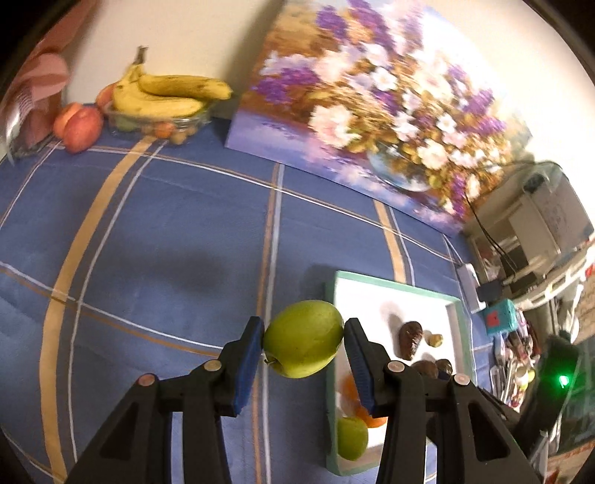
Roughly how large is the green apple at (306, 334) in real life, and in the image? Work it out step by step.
Actual size ≈ 4.6 cm
Edge pixels: (274, 370), (333, 305)
Size in the image = √((333 - 274)² + (370 - 305)²) = 88 px
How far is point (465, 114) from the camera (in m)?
0.28
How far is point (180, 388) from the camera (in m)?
0.06
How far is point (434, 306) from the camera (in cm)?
35.4
